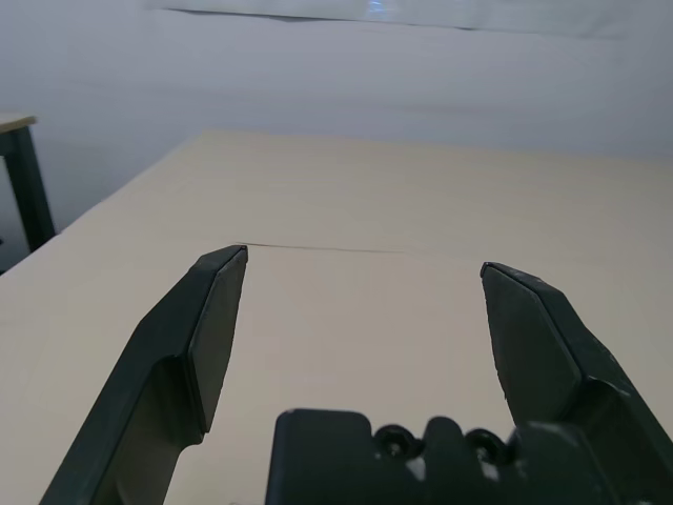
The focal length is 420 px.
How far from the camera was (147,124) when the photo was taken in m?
0.988

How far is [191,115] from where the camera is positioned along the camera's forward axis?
95.7cm

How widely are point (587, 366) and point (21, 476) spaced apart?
0.797 feet

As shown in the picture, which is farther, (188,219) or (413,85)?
(413,85)

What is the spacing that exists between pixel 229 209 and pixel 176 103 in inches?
22.34

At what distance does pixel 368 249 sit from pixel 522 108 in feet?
2.087

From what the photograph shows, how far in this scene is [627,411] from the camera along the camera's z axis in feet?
0.228

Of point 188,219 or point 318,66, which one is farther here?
point 318,66

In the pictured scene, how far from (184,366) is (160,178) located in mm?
631

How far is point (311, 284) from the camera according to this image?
1.203ft

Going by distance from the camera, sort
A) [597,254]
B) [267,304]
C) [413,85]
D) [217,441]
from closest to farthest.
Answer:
[217,441]
[267,304]
[597,254]
[413,85]

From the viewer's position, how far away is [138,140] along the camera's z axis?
3.325 ft

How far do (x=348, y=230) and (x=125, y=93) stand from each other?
0.781 meters

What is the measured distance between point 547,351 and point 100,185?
122.9 cm

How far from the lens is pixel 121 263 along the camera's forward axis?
393mm

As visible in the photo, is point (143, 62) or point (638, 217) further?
point (143, 62)

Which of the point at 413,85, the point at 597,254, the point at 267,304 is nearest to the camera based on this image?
the point at 267,304

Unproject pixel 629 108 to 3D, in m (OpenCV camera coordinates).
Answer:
(0.602, -0.299, 0.847)

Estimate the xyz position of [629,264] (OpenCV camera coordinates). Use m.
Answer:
(0.288, 0.010, 0.406)

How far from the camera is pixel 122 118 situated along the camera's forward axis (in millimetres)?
993

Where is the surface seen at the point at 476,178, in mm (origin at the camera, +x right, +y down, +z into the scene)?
(225, -122, 664)

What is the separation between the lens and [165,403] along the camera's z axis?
78 millimetres

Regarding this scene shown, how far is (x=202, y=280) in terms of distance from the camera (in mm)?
96
